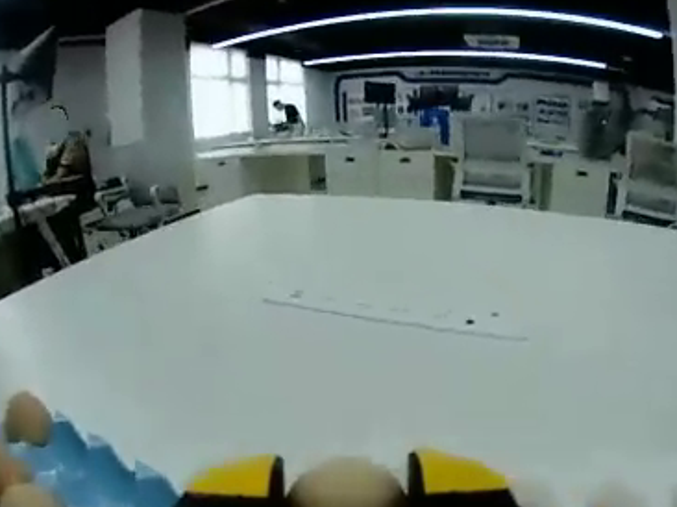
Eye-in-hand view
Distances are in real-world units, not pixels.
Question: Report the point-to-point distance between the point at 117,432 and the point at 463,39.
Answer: I get 6.42 m.

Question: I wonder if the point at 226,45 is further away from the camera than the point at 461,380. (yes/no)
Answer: Yes

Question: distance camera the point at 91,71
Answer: I'd estimate 3.77 m.

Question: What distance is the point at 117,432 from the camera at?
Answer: 0.24 m from the camera.

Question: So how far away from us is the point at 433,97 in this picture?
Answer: Looks like 5.08 m.

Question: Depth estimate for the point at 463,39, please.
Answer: 5.19 m from the camera.

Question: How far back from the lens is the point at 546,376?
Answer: 0.28 m, roughly.

